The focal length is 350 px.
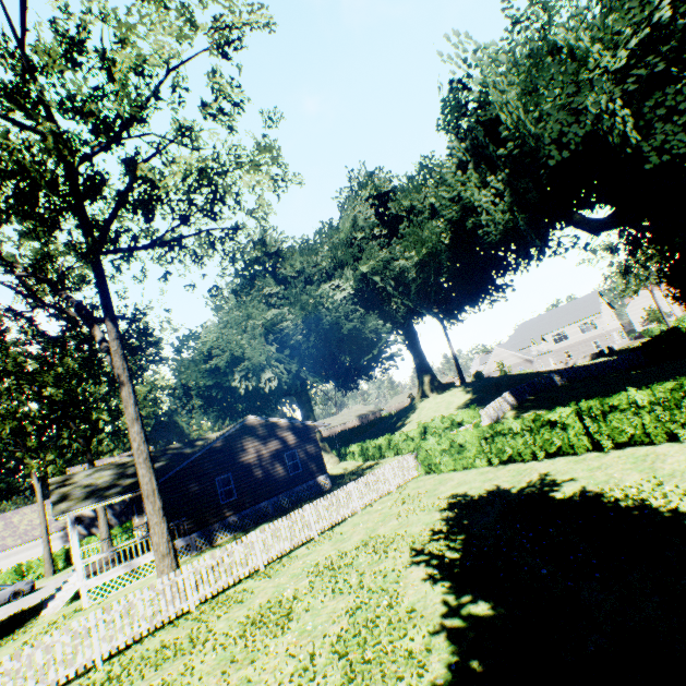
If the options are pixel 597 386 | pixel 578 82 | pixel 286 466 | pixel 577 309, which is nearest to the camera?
pixel 578 82

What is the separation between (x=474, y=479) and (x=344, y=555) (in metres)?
6.78

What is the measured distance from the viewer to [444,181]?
23.1 metres

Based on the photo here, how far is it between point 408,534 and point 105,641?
9218 millimetres

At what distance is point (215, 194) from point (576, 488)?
15767 millimetres

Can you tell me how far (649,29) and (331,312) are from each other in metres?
22.1

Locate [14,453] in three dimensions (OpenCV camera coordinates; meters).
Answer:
(-73.44, 24.61, 78.37)

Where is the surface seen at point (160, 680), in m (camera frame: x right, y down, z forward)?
(-4.13, 7.63, 7.91)

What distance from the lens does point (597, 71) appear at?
14372 millimetres

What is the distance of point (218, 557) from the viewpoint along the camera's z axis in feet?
40.1

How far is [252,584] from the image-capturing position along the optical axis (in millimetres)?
11919

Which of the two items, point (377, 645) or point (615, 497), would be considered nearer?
point (377, 645)

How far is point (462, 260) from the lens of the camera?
3502 cm

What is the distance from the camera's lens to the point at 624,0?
587 inches

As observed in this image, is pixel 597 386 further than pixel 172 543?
Yes

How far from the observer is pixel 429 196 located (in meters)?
43.1

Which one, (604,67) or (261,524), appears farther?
(261,524)

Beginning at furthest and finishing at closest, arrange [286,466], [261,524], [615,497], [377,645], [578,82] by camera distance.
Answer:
[286,466] → [261,524] → [578,82] → [615,497] → [377,645]

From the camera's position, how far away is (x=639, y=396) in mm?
11687

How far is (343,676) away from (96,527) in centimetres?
5625

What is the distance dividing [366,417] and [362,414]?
1.35 metres

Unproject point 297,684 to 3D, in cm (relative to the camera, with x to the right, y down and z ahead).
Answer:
(-81, 600, 614)

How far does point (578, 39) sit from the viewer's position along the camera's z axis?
14.3m
